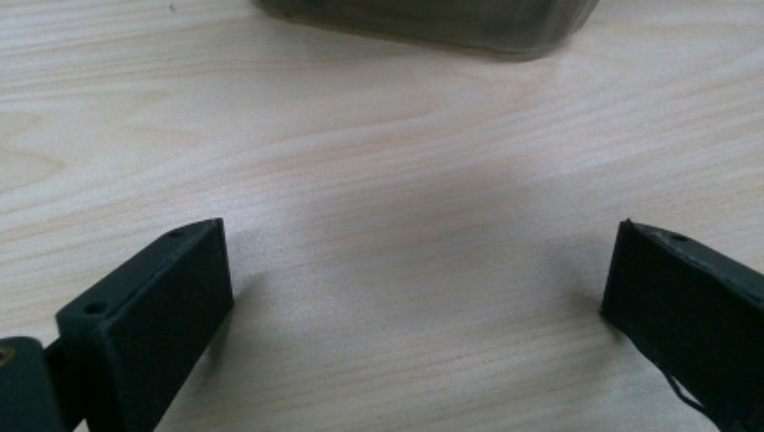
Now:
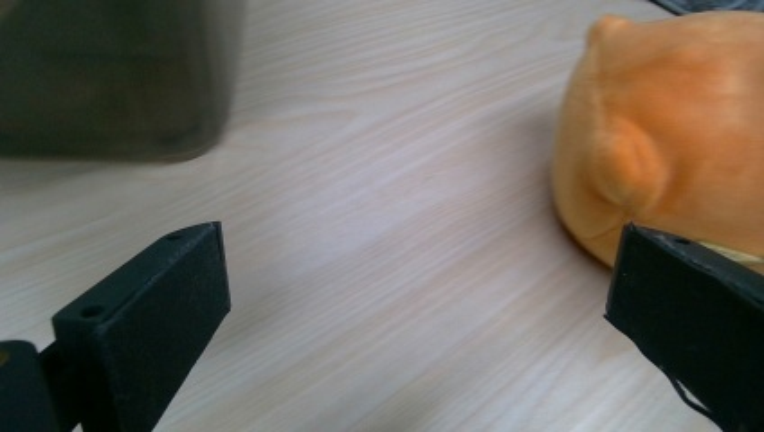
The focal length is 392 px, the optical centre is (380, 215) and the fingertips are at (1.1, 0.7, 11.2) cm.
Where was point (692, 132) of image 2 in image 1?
out of view
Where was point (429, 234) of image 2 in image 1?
out of view
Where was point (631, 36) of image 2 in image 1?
out of view
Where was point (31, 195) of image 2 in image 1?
[340, 72]
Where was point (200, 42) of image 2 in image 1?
out of view
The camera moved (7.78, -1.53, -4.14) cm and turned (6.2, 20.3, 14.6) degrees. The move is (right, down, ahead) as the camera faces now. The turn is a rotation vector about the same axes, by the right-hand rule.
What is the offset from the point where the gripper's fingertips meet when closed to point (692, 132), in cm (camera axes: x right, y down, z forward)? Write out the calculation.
Same point in image 1: out of view, so can't triangulate
Depth by eye ≈ 15.4 cm
Right of the camera ≈ 12.5 cm
Down from the camera ≈ -3.3 cm
From the fingertips = (right, down, depth) − fingertips = (12.5, -3.3, 15.4) − (1.1, 0.7, 11.2) = (11.4, -4.0, 4.2) cm
Between the fingers? no
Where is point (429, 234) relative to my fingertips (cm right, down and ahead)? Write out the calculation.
Same point in image 1: out of view, so can't triangulate
Depth by eye ≈ 18.2 cm
Right of the camera = (x − centre x) × depth ÷ focal length = (429 − 380) × 18.2 ÷ 392 = 2.3 cm
Down from the camera = (y − centre y) × depth ÷ focal length = (234 − 215) × 18.2 ÷ 392 = 0.9 cm
From the fingertips = (right, down, depth) − fingertips = (2.3, 0.9, 18.2) − (1.1, 0.7, 11.2) = (1.2, 0.2, 7.0) cm
Between the fingers? no
